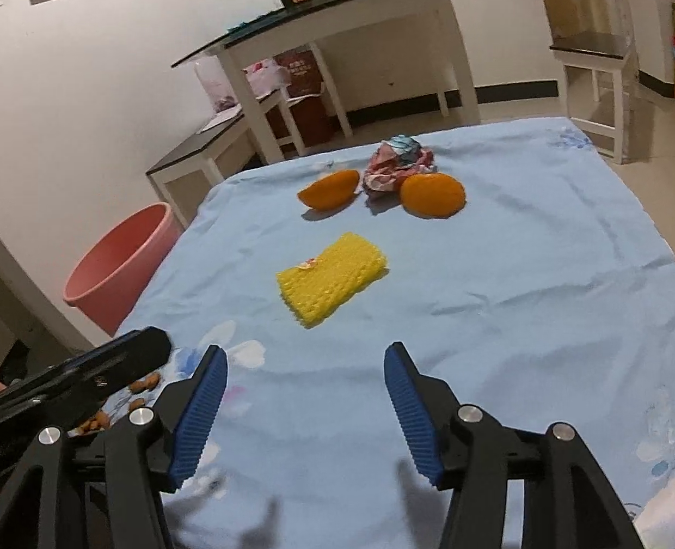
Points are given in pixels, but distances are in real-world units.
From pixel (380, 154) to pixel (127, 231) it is 0.45 m.
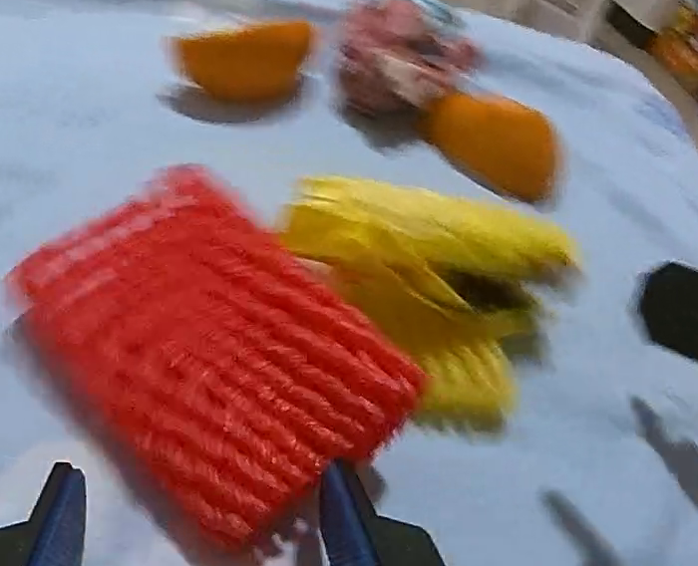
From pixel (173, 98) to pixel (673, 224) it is 0.25 m.
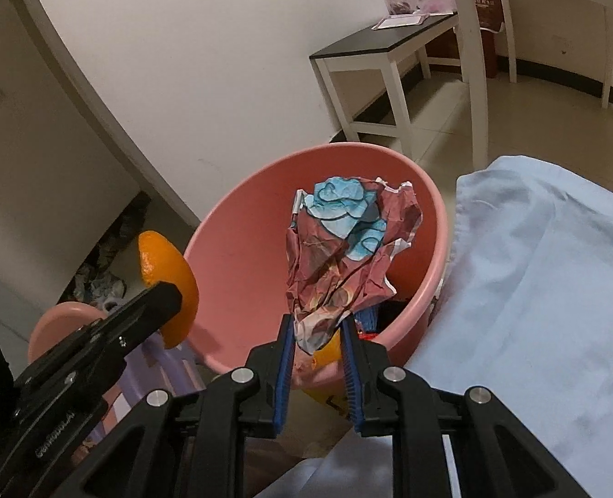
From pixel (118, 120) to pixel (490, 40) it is 1.73 m.
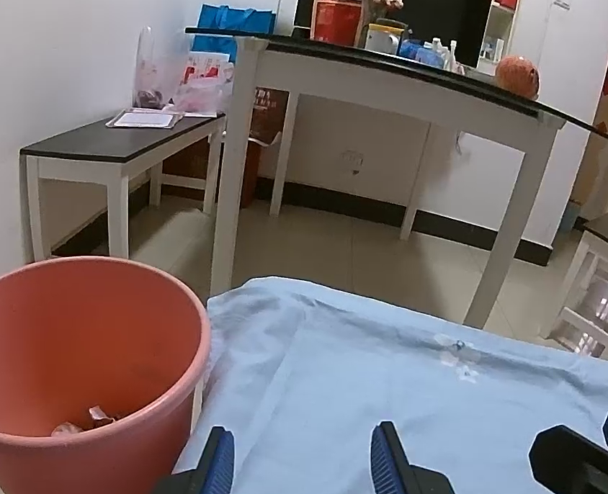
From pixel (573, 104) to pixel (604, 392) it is 1.93 m.
